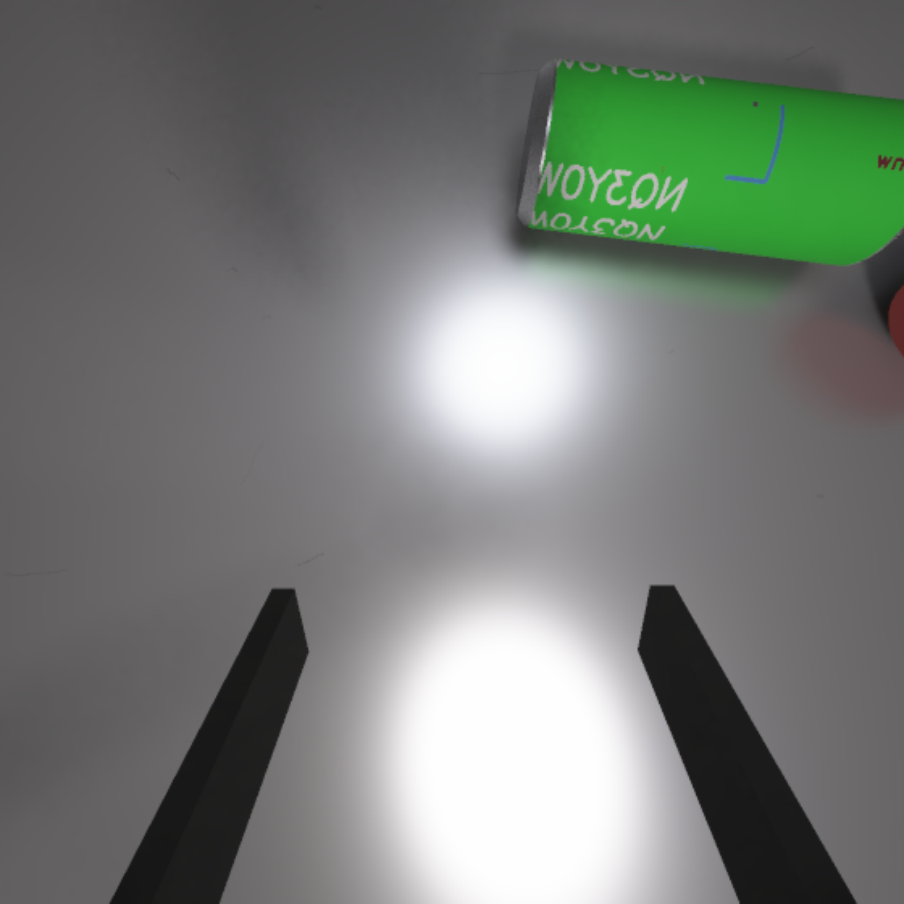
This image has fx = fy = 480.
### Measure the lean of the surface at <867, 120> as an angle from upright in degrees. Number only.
78

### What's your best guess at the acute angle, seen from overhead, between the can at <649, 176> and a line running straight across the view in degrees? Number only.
7

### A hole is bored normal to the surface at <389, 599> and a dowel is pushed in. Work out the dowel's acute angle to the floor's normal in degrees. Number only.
0

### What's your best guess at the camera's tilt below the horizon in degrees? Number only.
89

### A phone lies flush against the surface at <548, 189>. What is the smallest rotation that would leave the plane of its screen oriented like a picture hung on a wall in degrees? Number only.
33

